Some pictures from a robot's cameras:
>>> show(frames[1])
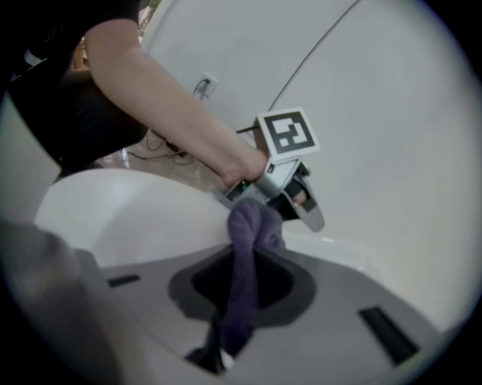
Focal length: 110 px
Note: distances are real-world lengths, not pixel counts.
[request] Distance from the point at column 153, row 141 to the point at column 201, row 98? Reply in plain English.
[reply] roughly 14.5 in
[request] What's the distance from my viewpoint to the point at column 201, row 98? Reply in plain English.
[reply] 18.4 in.
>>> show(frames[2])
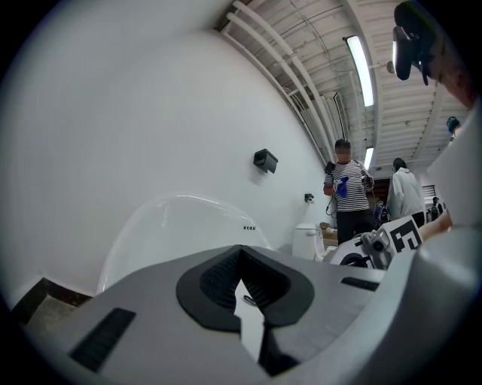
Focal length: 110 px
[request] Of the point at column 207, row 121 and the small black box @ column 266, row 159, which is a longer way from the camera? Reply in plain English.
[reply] Looks like the small black box @ column 266, row 159.
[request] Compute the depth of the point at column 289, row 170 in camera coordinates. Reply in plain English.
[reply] That's 46.6 in.
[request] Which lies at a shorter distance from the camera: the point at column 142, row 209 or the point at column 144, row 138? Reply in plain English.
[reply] The point at column 142, row 209 is the nearer one.
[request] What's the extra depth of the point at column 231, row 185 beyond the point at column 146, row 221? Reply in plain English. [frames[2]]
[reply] About 19.9 in further away.
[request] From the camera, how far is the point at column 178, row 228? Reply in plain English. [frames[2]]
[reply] The camera is 8.4 in from the point at column 178, row 228.
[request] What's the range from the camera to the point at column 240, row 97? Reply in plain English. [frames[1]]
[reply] Depth: 17.1 in.
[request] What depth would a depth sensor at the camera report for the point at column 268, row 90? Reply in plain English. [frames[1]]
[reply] 15.2 in, roughly.
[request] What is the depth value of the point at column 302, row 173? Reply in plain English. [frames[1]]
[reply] Roughly 5.3 in from the viewpoint.
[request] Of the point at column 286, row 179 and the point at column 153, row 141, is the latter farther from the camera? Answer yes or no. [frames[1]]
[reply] yes
